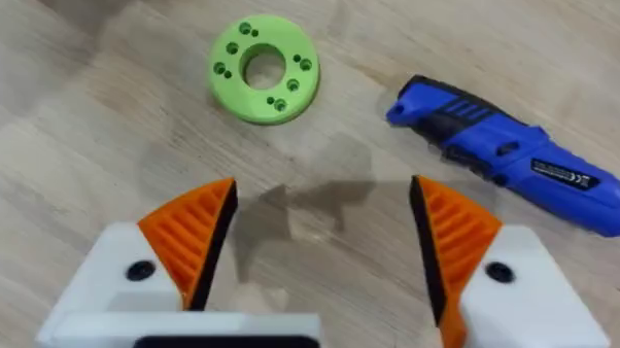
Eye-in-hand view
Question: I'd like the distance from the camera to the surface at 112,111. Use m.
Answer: 0.320 metres

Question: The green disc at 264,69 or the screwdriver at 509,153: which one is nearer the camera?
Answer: the screwdriver

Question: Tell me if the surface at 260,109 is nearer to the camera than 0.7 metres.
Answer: yep

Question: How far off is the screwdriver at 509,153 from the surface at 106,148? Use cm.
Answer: 31.4 centimetres

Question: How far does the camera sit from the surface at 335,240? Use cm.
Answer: 31.3 centimetres

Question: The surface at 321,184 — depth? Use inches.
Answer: 12.4 inches

